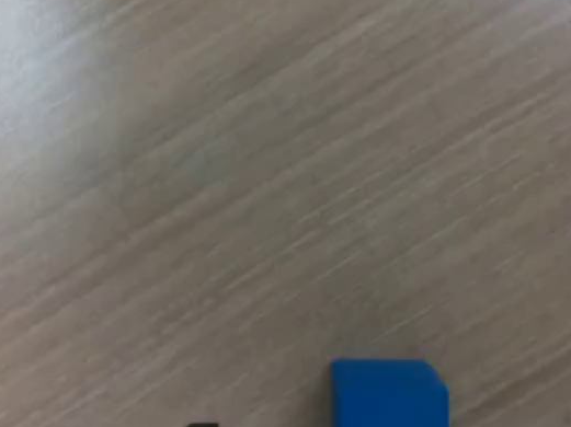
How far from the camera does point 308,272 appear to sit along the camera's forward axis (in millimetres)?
183

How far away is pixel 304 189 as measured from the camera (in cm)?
18.2

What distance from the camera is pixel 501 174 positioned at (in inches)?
7.20

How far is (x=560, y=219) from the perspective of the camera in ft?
0.601

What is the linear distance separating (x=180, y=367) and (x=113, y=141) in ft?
0.211

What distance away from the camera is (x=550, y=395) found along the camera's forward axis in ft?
0.606

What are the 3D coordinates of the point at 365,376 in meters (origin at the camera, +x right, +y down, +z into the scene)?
(0.020, 0.041, 0.168)

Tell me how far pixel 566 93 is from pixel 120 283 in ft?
0.429

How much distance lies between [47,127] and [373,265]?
9.6 cm

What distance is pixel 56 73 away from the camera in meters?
0.181

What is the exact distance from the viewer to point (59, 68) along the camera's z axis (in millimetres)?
181

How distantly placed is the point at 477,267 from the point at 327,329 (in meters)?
0.044

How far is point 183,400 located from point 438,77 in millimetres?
112

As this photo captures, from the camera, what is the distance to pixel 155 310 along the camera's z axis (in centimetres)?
18.3

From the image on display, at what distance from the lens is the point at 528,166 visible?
0.600ft

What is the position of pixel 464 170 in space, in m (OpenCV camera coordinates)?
(0.048, -0.012, 0.183)

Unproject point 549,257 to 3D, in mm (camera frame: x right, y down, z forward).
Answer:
(71, 12, 184)
